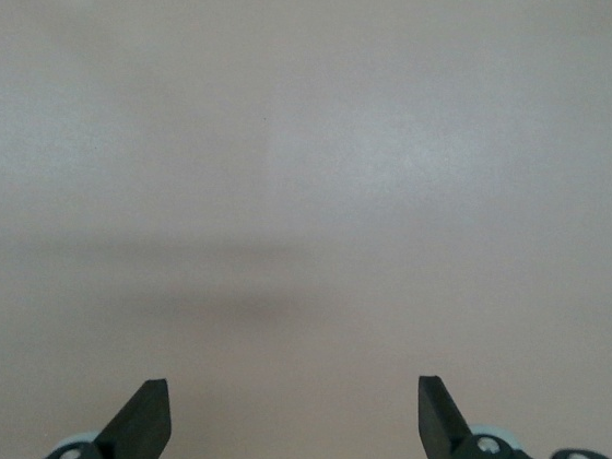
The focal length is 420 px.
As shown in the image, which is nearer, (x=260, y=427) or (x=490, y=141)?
(x=490, y=141)

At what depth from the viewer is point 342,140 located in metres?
0.60

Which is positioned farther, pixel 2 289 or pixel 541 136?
pixel 2 289

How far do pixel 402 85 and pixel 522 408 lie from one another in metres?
0.51

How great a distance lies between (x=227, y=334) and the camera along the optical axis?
0.64 m

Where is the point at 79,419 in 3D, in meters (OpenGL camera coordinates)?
(-0.351, -0.294, -0.665)

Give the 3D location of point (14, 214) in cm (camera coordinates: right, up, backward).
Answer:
(-43.0, 2.2, -63.8)

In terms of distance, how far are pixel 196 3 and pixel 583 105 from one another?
561 mm

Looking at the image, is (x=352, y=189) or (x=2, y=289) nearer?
(x=352, y=189)

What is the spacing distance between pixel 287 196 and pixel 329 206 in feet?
0.20

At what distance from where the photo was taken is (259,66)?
59.6 cm

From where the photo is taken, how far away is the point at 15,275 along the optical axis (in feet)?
2.12

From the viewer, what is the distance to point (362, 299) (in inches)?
24.51

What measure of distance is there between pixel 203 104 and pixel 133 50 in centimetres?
12.3

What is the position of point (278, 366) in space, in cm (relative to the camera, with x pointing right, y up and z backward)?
(-4.2, -20.7, -64.0)

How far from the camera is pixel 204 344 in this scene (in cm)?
64.3

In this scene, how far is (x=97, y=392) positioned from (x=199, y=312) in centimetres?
20.7

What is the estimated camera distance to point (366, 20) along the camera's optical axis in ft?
1.91

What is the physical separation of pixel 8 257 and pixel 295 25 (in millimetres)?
542

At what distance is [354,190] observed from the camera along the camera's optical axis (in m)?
0.61

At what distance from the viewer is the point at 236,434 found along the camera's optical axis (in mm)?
655
